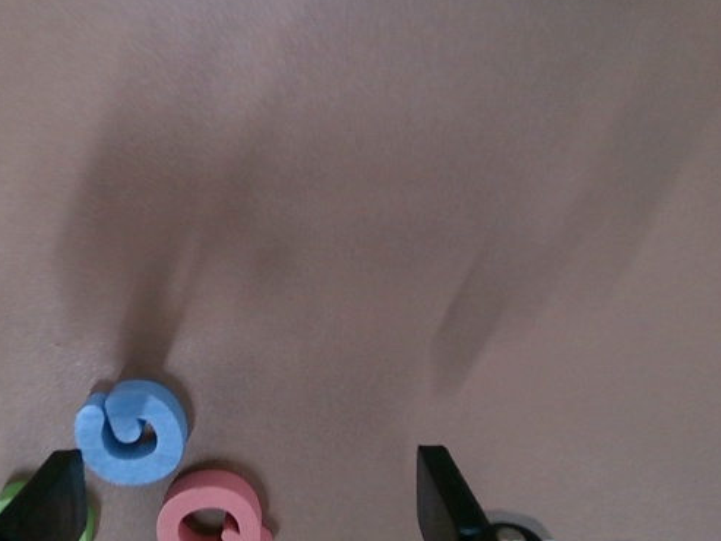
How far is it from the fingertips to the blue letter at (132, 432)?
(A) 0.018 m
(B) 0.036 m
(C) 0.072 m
(B) 0.036 m

